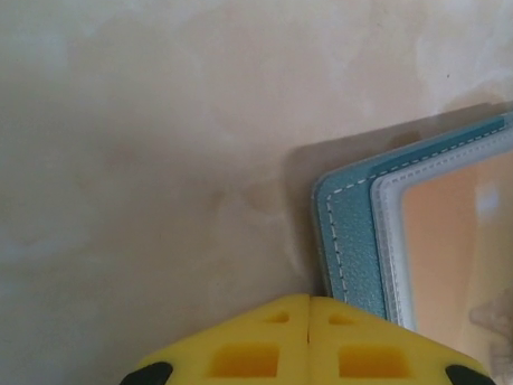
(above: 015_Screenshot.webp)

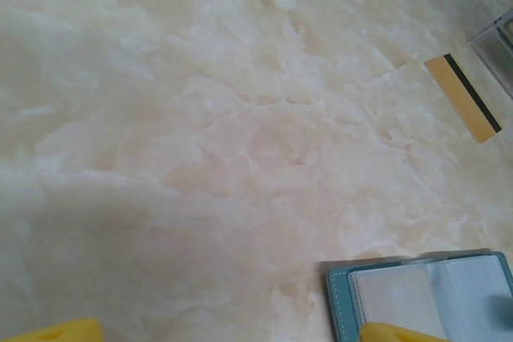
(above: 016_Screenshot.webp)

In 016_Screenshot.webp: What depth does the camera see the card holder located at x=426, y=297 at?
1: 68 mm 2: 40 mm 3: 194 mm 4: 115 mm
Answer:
3: 194 mm
